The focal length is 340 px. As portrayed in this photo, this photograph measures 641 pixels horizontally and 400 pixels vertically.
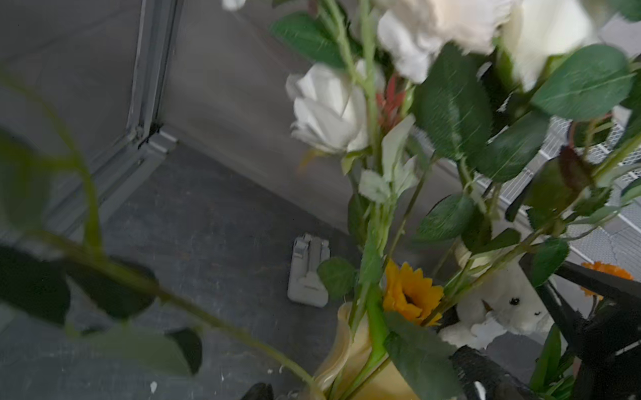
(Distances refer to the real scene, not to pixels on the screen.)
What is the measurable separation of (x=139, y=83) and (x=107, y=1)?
0.468 ft

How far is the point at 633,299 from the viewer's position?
0.169 m

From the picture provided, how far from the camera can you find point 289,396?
1.482 ft

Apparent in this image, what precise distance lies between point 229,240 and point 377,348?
32.2 cm

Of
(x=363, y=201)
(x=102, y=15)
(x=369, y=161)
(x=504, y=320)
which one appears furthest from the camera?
(x=504, y=320)

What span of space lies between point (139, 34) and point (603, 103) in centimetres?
54.5

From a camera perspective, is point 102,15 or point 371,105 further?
point 102,15

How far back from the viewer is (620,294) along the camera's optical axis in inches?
6.86

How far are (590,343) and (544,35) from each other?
0.187 metres

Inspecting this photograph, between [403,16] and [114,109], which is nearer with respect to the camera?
[403,16]

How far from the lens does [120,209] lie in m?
0.511

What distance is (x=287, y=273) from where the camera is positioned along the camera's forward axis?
55.9 cm

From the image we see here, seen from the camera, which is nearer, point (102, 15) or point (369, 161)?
point (369, 161)

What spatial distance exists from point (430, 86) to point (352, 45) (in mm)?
42

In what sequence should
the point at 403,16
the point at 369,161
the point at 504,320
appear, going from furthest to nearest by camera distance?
1. the point at 504,320
2. the point at 369,161
3. the point at 403,16

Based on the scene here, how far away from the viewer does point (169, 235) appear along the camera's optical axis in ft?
1.697

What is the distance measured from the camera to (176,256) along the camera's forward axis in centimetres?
50.2

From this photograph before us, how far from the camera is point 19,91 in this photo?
389 millimetres

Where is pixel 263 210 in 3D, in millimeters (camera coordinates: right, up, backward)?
(-92, -17, -611)

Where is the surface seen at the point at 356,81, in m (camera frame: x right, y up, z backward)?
(0.019, 0.054, -0.168)

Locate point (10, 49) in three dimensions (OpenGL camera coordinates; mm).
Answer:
(-266, 123, -356)

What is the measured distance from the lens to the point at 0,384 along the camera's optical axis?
366 mm

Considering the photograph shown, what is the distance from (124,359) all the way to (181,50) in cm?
39.9
